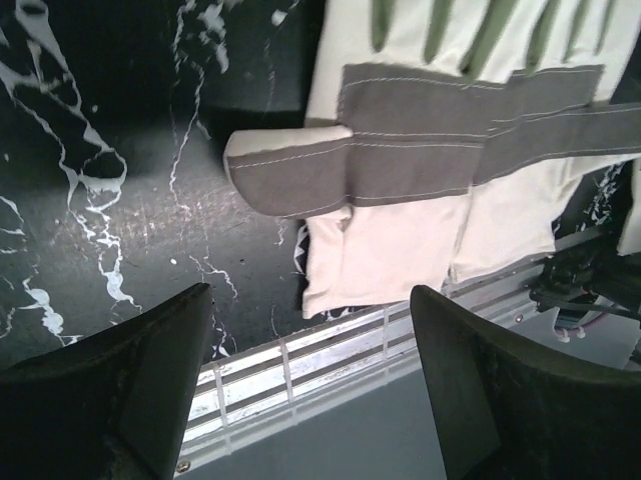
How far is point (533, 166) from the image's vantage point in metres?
0.311

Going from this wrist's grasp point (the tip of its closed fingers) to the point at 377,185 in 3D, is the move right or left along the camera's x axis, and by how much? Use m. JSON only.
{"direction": "right", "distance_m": 0.038}

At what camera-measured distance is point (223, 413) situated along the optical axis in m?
0.282

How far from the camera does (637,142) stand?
0.298 metres

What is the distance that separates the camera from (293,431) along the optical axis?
327 mm

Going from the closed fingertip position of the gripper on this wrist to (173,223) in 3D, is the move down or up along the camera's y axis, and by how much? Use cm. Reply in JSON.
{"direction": "up", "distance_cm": 2.9}

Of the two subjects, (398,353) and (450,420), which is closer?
(450,420)

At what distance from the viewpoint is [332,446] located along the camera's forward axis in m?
0.365

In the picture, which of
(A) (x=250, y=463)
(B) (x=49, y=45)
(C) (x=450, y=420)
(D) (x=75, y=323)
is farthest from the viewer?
(A) (x=250, y=463)

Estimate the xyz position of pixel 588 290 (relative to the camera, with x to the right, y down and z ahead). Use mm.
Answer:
(316, 54, 445)

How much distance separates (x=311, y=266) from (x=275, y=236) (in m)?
0.030

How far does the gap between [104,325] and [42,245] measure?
2.16 inches

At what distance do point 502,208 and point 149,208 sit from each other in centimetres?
26.0

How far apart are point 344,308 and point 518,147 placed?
17.7 cm

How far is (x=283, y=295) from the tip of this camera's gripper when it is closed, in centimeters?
11.2

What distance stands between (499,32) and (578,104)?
5.01 inches

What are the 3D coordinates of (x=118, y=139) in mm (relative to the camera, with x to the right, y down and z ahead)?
(-87, -47, 174)

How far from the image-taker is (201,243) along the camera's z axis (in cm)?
21.5

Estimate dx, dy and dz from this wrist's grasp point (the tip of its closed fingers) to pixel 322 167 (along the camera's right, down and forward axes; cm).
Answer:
(0.6, -5.9, 5.7)

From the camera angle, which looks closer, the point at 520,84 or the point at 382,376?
the point at 520,84

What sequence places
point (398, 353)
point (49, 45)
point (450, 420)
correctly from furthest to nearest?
point (398, 353), point (49, 45), point (450, 420)

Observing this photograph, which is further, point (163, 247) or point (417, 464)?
point (417, 464)

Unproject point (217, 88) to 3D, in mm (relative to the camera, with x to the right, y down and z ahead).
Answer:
(-45, -73, 184)

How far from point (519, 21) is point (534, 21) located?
0.070 ft

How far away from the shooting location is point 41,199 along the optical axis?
0.170m

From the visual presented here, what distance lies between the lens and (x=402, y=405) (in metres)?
0.390

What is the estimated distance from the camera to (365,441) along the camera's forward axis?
1.275 feet
